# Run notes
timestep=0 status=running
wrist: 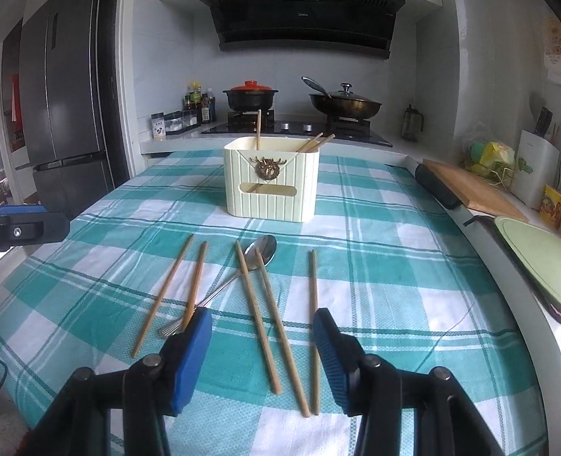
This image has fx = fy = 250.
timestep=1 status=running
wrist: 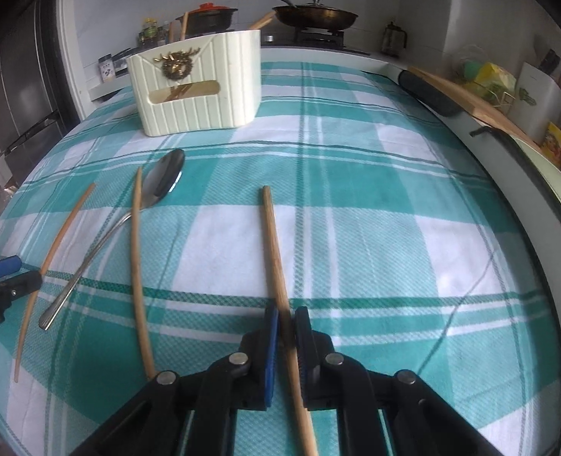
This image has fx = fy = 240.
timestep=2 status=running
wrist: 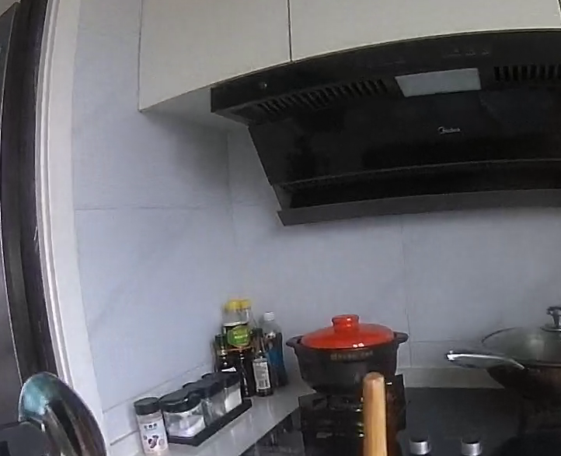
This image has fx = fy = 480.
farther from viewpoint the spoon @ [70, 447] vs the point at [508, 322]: The point at [508, 322].
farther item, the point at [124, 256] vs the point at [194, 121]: The point at [194, 121].
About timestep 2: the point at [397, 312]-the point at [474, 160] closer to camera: The point at [474, 160].
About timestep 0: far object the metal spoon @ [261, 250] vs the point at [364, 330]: The metal spoon @ [261, 250].
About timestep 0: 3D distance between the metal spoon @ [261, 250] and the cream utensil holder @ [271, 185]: 0.123 m.
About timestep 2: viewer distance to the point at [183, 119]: 1.207 m.
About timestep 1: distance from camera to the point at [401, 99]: 0.405 m.
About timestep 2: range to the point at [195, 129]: 1.252 m.
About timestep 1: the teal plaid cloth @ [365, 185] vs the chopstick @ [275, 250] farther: The teal plaid cloth.
